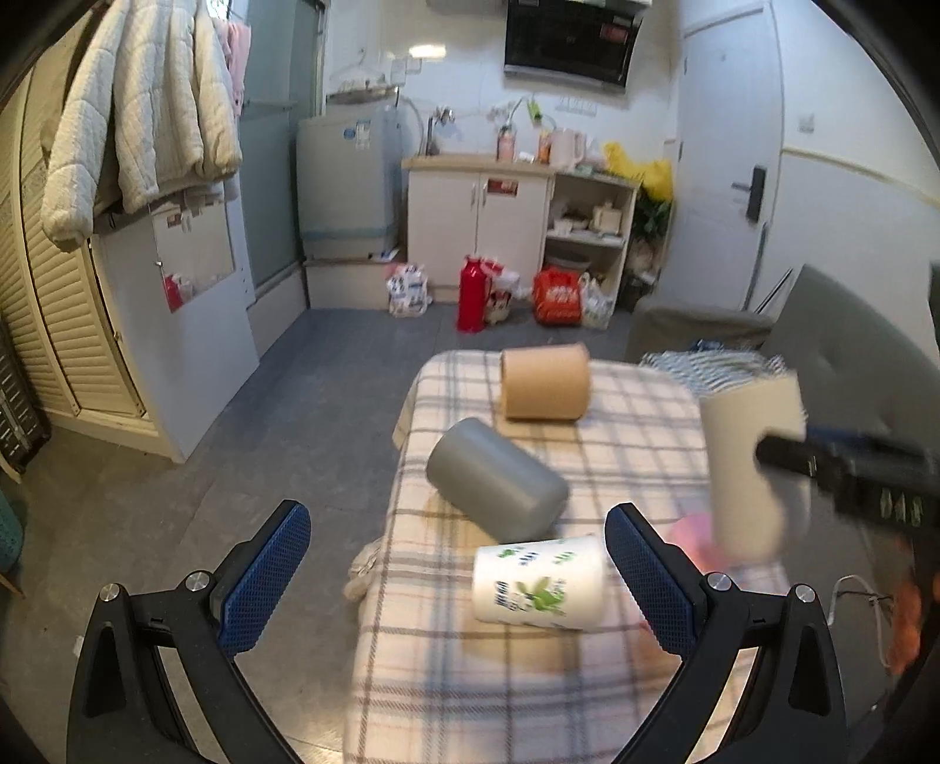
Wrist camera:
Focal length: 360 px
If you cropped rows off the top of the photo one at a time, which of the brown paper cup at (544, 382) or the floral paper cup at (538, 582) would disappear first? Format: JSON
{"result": "the brown paper cup"}
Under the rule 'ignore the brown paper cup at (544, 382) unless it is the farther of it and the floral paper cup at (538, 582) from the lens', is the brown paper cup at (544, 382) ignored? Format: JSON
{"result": "no"}
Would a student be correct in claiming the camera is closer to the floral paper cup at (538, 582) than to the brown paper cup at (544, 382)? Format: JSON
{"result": "yes"}
